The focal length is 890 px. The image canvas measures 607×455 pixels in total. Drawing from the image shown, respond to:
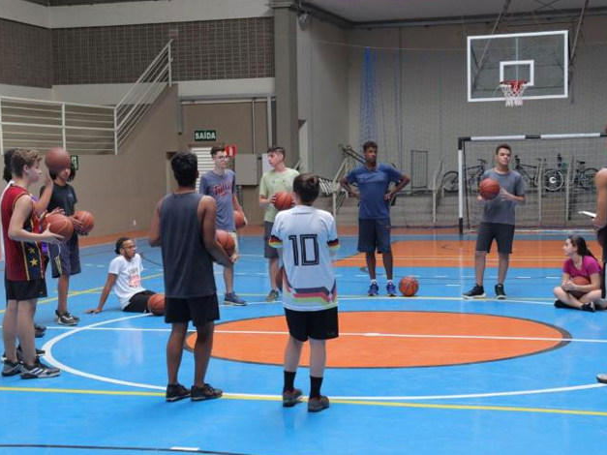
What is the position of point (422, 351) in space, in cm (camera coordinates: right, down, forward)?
(107, 111, 799)

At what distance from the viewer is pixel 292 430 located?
572cm

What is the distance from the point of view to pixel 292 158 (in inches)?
957

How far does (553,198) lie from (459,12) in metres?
6.16

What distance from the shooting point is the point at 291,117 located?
79.3 feet

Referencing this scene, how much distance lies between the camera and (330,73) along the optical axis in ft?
86.9

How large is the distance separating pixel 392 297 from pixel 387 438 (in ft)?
19.4

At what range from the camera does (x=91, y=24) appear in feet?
83.7

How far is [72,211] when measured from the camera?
388 inches

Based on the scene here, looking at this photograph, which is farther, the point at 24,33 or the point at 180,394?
the point at 24,33

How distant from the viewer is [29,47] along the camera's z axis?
81.4 feet

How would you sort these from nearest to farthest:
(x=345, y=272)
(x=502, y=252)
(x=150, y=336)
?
(x=150, y=336)
(x=502, y=252)
(x=345, y=272)

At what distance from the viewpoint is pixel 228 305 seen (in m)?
11.0

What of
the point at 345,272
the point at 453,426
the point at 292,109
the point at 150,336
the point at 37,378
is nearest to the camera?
the point at 453,426

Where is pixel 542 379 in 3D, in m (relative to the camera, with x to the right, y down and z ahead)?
(1.84, 1.17, 6.88)

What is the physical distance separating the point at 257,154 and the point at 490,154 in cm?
703

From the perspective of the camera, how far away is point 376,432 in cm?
563

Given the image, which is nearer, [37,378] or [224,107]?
[37,378]

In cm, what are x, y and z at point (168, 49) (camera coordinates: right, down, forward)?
(-376, -496, 2492)

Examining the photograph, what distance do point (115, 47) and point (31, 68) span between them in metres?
2.41

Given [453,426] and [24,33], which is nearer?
[453,426]

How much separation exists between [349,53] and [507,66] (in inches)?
383

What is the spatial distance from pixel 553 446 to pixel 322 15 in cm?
2131
